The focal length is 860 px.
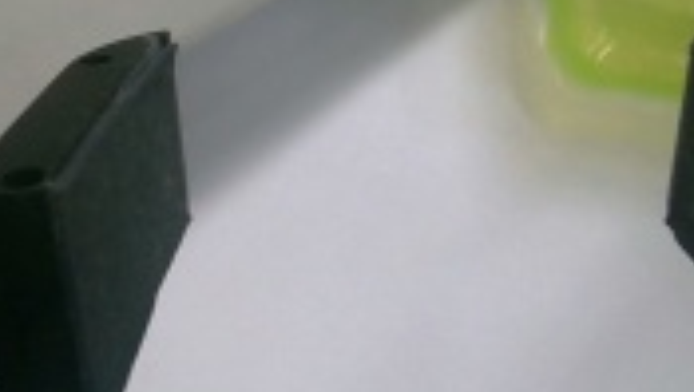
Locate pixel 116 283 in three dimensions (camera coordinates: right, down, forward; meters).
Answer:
(-0.023, 0.009, 0.088)

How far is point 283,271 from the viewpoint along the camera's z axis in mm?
287

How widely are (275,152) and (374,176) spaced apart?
37mm

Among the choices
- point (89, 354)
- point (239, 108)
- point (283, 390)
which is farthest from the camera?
point (239, 108)

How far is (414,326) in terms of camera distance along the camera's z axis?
0.293 metres

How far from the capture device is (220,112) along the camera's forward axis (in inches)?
12.05

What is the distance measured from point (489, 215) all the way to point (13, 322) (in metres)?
0.259

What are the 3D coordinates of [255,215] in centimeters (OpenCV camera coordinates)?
(-3.0, 0.6, 29.3)

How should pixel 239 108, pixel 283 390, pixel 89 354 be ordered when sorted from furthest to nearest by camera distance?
pixel 239 108 > pixel 283 390 > pixel 89 354

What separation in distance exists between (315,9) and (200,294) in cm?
13.0

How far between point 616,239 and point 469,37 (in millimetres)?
103

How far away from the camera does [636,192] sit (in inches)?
13.86

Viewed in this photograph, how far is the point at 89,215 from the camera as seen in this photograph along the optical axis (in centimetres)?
8.0

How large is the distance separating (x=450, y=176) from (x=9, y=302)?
258mm

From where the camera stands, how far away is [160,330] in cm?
26.5

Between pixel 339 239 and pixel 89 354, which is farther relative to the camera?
pixel 339 239

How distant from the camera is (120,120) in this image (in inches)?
3.45

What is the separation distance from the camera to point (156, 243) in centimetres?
10.1

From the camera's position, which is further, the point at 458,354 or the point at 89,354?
the point at 458,354

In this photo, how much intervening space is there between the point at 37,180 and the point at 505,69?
30.4 centimetres

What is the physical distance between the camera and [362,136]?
1.054ft

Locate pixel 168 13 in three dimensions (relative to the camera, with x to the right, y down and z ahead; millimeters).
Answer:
(-63, -65, 301)
